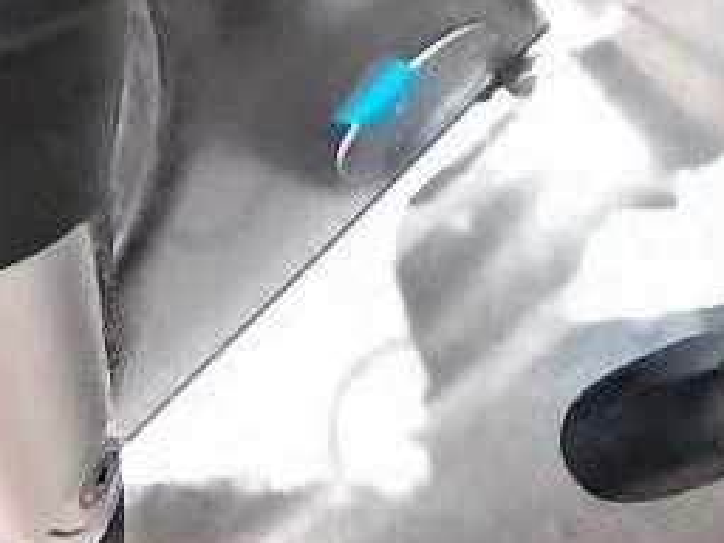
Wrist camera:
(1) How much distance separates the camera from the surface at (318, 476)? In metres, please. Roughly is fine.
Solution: 0.60
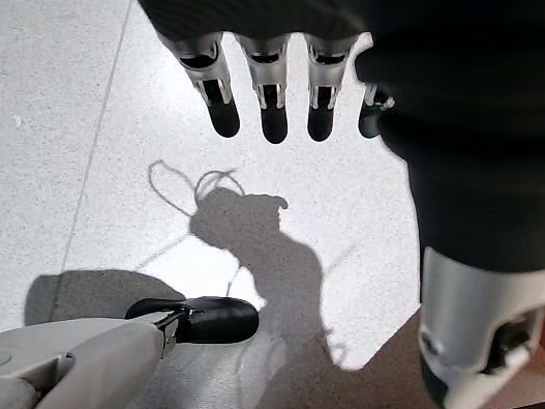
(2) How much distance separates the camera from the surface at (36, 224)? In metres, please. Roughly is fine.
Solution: 0.49
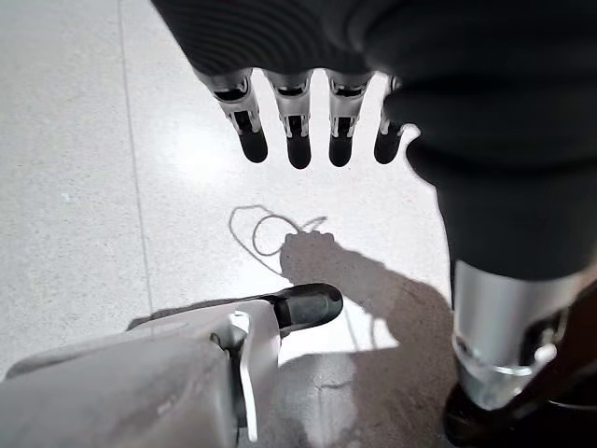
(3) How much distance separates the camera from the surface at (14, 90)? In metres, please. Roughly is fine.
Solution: 0.52
